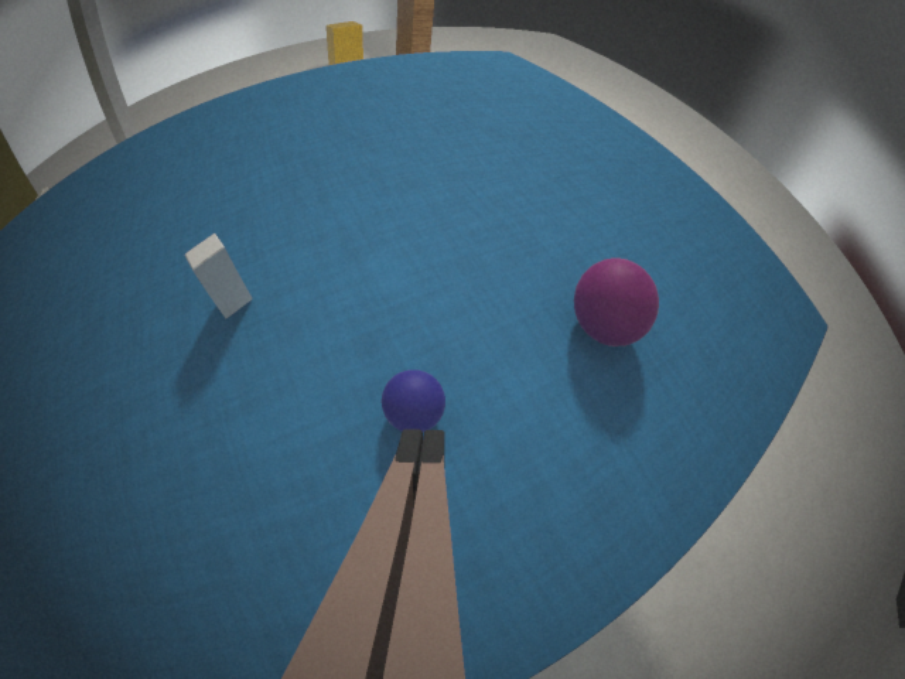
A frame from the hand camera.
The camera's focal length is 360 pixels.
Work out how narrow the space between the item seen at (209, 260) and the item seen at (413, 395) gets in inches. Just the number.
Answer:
4.8
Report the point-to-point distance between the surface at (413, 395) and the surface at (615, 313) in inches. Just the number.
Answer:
4.8
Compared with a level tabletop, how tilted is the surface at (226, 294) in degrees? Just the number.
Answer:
90
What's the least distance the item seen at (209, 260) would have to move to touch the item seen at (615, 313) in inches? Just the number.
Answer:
8.5
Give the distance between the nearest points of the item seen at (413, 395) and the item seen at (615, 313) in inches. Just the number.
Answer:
3.8
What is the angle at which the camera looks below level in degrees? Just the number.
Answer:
59
